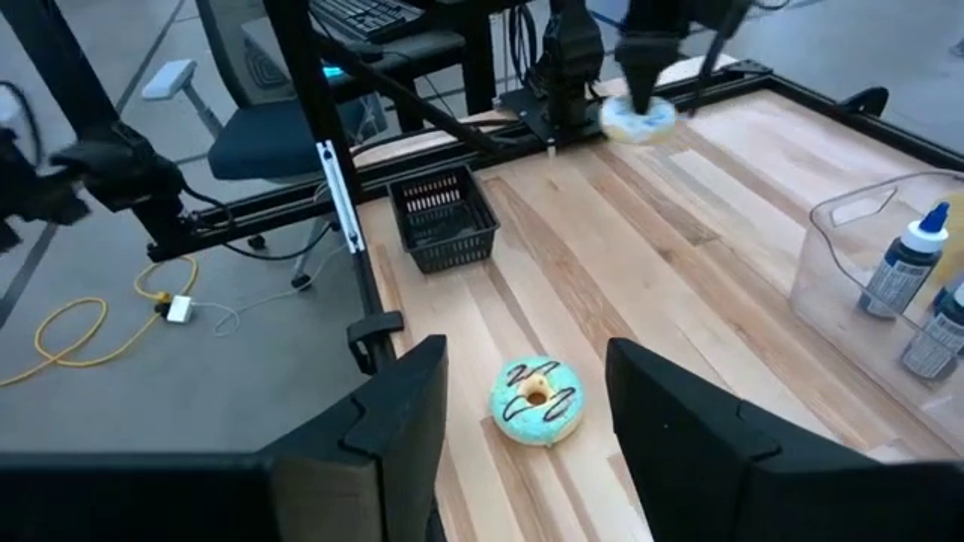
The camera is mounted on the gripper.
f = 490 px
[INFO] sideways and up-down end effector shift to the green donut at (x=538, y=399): 0.037m to the right / 0.197m down
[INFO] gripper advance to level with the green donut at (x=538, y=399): 0.265m
